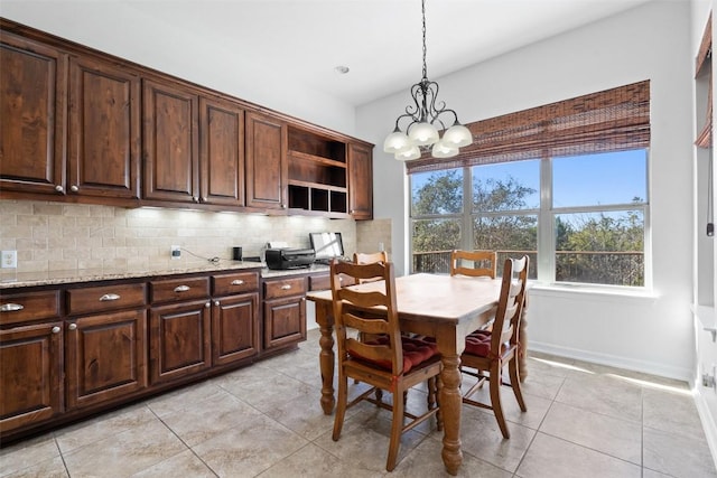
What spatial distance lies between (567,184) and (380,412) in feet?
9.19

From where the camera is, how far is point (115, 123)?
7.95 ft

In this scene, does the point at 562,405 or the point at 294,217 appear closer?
the point at 562,405

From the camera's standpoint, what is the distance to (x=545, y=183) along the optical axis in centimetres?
345

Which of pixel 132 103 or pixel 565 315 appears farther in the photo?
pixel 565 315

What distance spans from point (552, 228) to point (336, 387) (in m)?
2.61

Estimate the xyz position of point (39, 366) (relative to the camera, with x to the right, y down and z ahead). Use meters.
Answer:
(-1.82, 0.73, 1.93)

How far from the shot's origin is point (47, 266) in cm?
236

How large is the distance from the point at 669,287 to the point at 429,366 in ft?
7.63

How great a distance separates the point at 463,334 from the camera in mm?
1678

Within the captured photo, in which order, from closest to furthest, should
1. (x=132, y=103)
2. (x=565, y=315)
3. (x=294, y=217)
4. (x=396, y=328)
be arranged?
1. (x=396, y=328)
2. (x=132, y=103)
3. (x=565, y=315)
4. (x=294, y=217)

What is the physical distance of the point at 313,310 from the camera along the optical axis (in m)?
4.17

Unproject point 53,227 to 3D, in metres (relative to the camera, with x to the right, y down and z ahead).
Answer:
(-2.16, -0.08, 2.39)

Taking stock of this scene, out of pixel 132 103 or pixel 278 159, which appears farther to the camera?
pixel 278 159

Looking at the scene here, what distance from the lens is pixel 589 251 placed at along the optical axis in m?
3.24

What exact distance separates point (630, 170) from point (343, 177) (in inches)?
117

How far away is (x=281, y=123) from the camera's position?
3.56 m

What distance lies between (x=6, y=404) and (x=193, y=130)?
84.4 inches

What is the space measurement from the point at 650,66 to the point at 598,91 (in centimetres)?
36

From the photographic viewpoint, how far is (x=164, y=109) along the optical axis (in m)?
2.68

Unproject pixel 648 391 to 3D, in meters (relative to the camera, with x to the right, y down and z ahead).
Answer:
(2.11, 1.11, 2.46)

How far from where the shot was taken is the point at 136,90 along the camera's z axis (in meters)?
2.52

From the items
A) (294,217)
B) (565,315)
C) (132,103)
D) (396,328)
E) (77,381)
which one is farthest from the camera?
(294,217)
